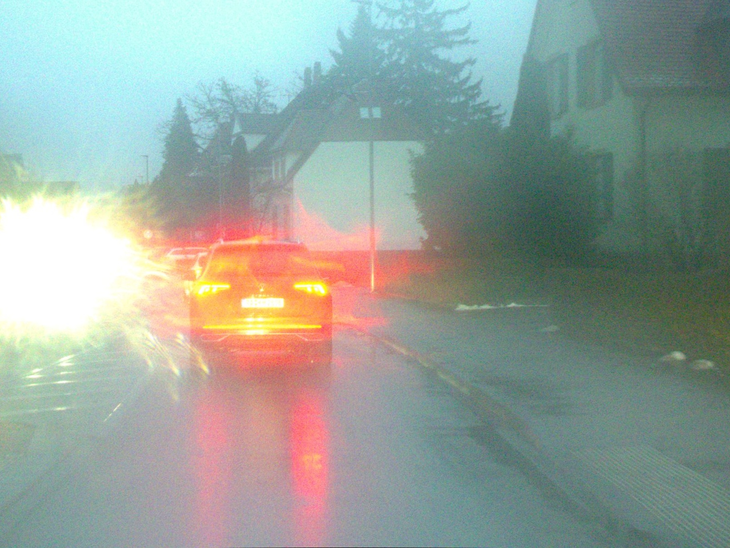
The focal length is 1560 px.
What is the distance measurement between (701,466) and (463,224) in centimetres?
2524

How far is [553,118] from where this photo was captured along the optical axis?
134ft

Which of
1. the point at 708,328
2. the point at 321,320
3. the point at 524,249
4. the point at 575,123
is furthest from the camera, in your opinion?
the point at 575,123

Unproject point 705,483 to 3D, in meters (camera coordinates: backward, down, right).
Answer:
(-9.98, 1.33, 2.17)

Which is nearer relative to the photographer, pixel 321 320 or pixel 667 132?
pixel 321 320

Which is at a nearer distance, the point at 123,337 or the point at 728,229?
the point at 123,337

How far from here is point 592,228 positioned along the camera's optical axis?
34.3 meters

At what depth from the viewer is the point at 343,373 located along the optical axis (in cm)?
1878

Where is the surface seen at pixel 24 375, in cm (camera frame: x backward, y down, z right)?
(-1189, 76, -259)

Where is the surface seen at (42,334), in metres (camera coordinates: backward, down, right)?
(-11.82, 0.46, -2.45)

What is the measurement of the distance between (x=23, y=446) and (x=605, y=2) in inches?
1209

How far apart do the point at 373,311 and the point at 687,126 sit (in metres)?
19.7

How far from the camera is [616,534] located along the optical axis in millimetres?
8496

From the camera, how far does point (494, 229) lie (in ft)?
115

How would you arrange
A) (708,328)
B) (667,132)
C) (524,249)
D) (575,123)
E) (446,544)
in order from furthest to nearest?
(575,123)
(667,132)
(524,249)
(708,328)
(446,544)

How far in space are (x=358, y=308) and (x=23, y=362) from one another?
7426 mm

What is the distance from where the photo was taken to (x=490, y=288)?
113 ft

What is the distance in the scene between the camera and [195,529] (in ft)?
27.9

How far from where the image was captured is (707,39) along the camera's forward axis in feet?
123

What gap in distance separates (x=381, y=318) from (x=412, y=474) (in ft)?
27.3

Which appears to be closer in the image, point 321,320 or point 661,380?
point 661,380

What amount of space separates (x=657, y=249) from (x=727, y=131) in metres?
4.00

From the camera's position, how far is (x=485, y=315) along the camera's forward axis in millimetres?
33967
